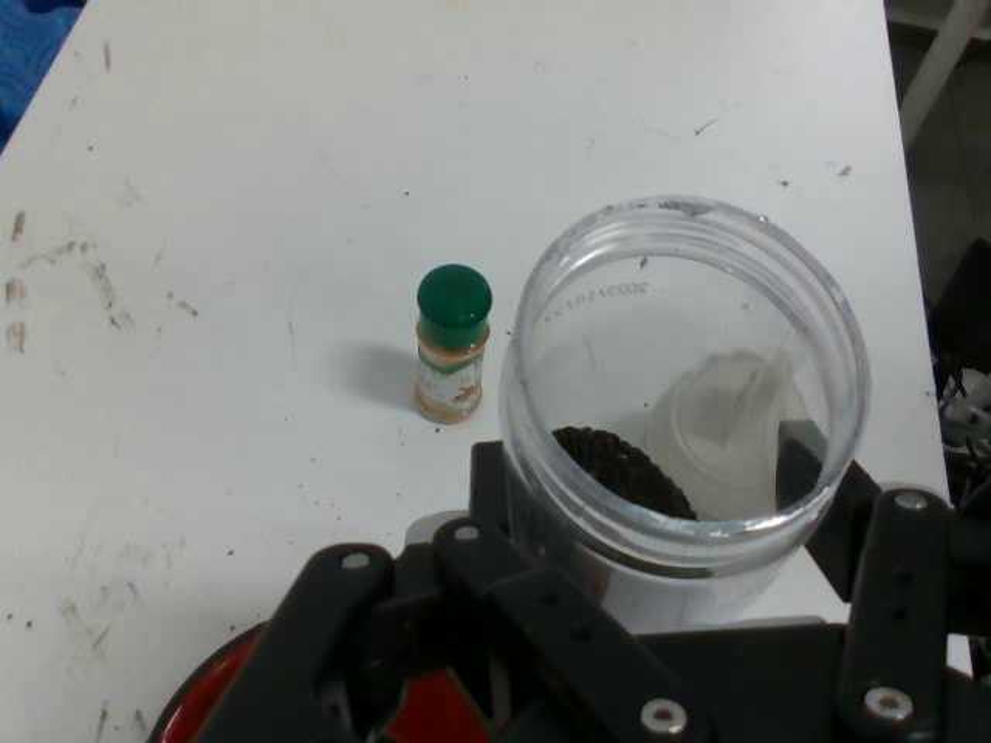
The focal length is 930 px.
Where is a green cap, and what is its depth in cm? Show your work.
Location: (452, 294)
Opposite edges: (454, 265), (454, 349)
Size in pixels = 349 - 265 = 84 px
Physical size ≈ 4.1 cm
Depth = focal length × physical size / size in pixels = 930 × 4.1 / 84 = 45.4 cm
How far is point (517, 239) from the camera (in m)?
0.60
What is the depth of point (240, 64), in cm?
65.7
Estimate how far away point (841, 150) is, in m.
0.67
